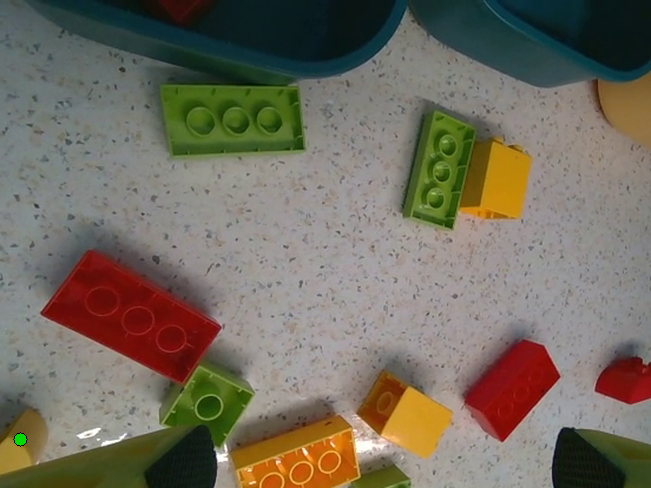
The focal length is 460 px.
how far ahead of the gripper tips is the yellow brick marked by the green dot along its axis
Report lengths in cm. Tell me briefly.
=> Approx. 6.1 centimeters.
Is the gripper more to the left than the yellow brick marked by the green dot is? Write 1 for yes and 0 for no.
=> 0
